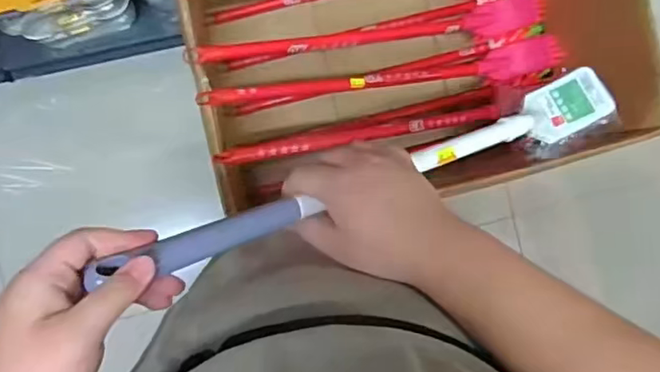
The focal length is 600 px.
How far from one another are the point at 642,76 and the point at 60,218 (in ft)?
5.52

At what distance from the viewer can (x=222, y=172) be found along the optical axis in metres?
0.70

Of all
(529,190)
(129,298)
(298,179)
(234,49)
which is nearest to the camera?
(129,298)

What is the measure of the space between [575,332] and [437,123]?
0.51 m

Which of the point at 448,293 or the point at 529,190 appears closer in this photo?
the point at 448,293

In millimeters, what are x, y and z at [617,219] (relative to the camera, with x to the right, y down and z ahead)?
(966, 111, 2003)

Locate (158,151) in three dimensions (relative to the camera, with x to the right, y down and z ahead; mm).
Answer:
(-562, -114, 1952)

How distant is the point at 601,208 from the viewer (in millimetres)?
2056

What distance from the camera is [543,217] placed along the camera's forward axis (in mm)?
1582

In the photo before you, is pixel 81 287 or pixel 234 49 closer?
pixel 81 287

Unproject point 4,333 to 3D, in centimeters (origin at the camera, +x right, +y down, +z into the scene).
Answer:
(-17.8, 8.0, 32.5)

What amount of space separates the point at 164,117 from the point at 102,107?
190 millimetres

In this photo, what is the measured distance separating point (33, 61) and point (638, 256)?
6.109ft

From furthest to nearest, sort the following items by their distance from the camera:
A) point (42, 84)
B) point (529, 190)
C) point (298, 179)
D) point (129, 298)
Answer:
point (42, 84), point (529, 190), point (298, 179), point (129, 298)

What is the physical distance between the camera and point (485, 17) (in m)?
0.95

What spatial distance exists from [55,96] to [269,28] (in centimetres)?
111.2

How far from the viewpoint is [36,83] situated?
1.75m

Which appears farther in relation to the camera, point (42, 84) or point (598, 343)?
point (42, 84)

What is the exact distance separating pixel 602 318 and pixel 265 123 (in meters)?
0.72

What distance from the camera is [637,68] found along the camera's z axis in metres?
0.78

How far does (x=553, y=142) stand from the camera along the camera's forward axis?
620mm

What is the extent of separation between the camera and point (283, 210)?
436mm

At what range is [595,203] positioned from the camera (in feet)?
6.83
